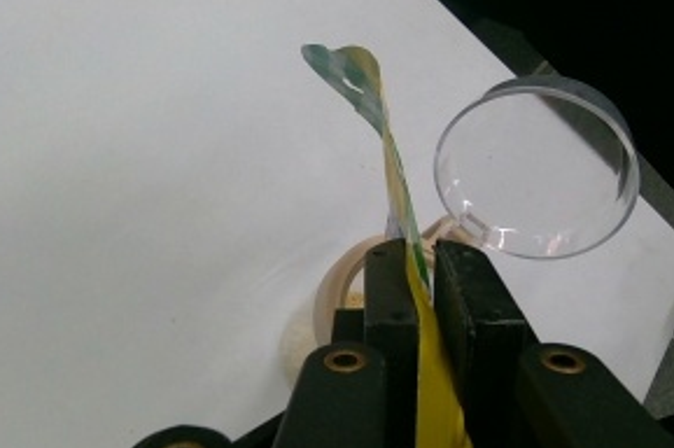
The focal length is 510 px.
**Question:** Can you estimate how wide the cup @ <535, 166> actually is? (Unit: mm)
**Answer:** approx. 77mm

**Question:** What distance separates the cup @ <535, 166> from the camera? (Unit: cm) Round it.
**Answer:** approx. 21cm

